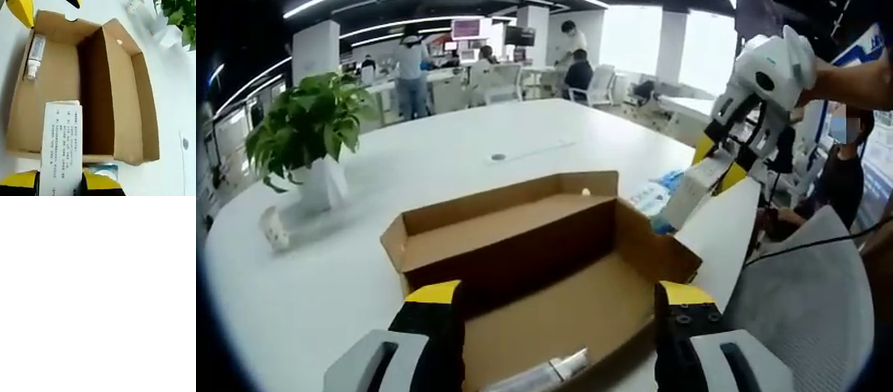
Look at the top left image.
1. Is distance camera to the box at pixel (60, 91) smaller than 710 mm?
Yes.
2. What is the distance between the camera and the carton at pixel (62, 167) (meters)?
It's roughly 0.092 m from the lens.
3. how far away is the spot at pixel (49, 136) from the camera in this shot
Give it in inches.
4.0 in, roughly.
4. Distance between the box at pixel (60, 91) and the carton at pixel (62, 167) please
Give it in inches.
Looks like 9.5 in.
